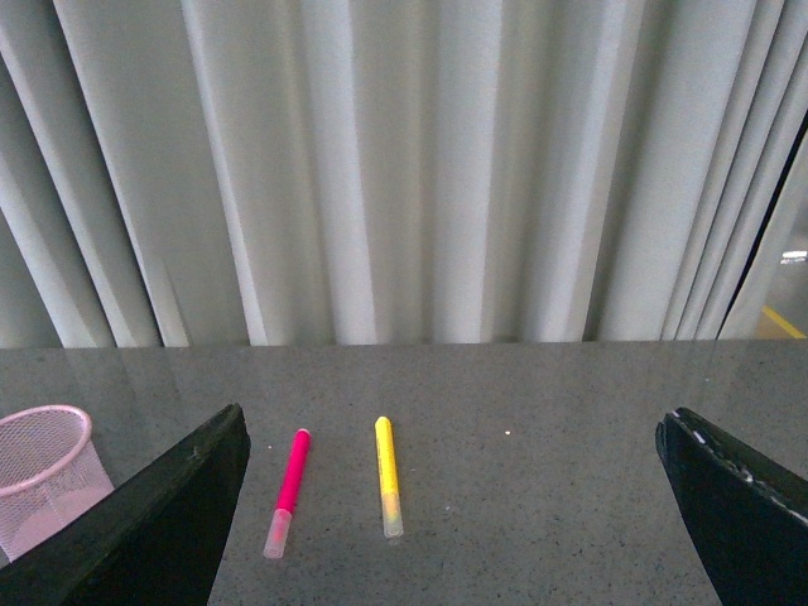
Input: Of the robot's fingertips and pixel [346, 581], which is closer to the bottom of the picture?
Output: pixel [346, 581]
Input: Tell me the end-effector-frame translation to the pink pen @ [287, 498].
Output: left by 11.0 cm; down by 28.8 cm; forward by 21.6 cm
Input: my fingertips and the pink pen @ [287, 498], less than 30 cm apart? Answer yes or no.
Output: no
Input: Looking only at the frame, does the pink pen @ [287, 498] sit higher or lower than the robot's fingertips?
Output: lower
